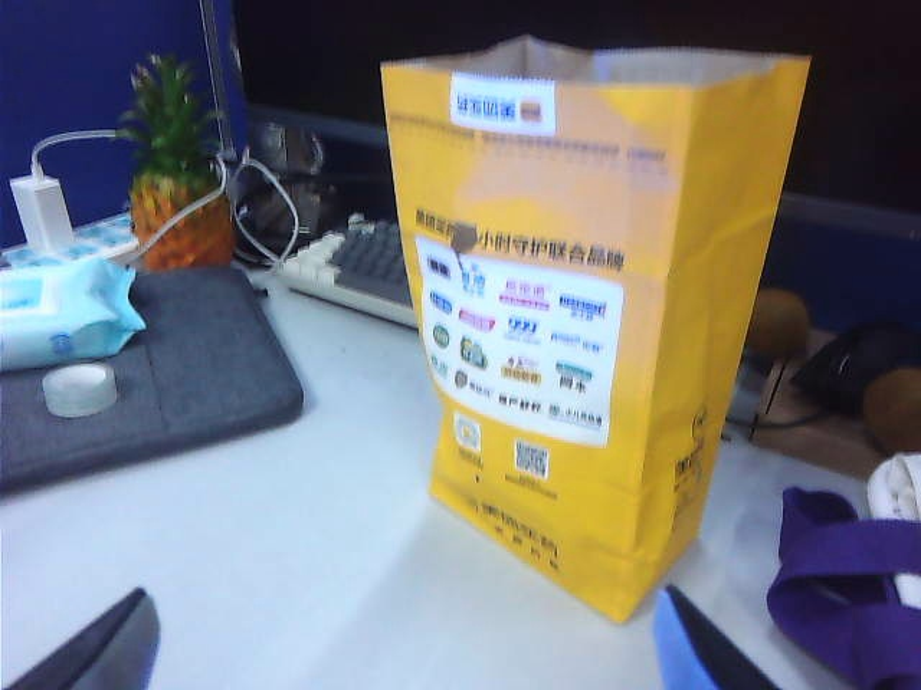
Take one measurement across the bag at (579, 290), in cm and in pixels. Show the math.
True size ≈ 28.7 cm
Edges: (559, 583), (596, 53)
Size in the image = √((596 - 559)² + (583 - 53)²) = 531 px
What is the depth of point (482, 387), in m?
0.340
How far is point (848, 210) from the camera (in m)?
0.439
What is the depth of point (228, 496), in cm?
44.1
